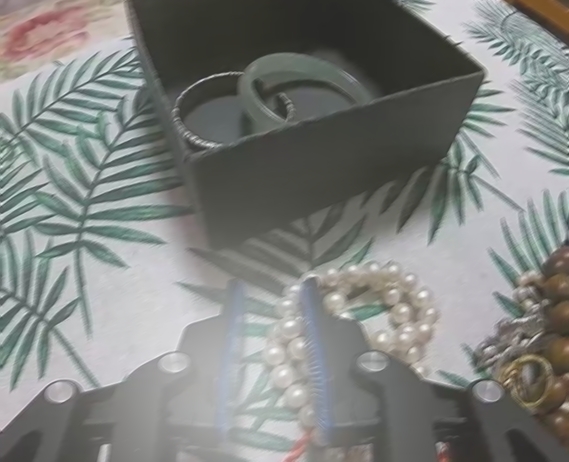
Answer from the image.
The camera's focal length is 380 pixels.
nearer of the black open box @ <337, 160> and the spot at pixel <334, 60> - The black open box @ <337, 160>.
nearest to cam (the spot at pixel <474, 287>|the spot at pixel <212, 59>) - The spot at pixel <474, 287>.
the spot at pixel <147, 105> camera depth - 19.4 cm.
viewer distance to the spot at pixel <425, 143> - 15.5 cm.
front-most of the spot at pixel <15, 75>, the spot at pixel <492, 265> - The spot at pixel <492, 265>.
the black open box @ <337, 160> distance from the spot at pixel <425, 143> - 4.9 cm.
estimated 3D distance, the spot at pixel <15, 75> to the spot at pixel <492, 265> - 97.8 cm.
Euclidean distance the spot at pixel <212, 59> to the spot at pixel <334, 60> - 7.5 cm.
